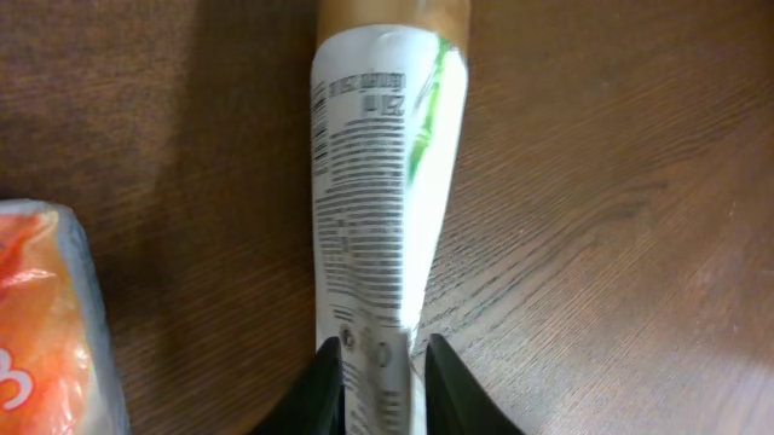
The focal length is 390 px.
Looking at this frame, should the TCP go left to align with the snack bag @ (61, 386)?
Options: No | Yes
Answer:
Yes
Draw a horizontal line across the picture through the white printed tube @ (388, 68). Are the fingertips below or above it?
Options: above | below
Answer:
below
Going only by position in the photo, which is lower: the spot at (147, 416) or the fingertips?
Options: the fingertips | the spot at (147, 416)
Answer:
the spot at (147, 416)
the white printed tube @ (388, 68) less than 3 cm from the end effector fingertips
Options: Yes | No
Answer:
No
